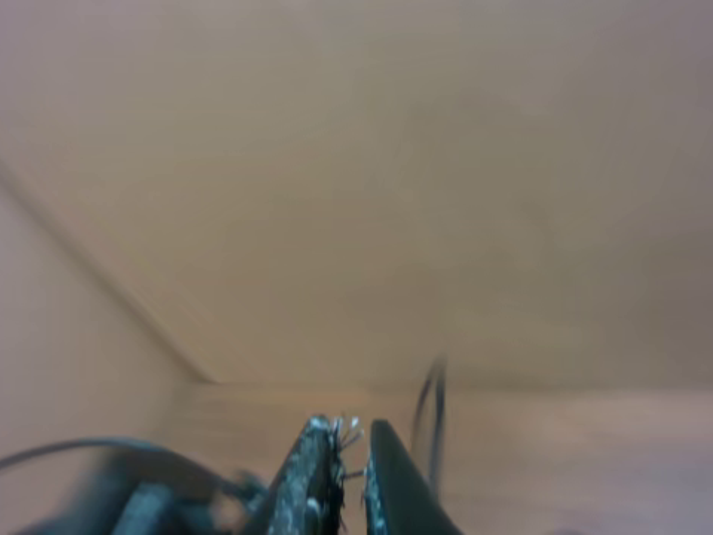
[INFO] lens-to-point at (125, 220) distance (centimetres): 77.0
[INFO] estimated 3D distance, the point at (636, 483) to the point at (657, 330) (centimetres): 17.0
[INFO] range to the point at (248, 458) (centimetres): 87.2
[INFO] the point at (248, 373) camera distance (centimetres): 97.3
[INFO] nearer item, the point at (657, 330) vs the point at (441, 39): point at (441, 39)
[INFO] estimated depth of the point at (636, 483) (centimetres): 52.7
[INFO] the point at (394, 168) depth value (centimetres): 52.0
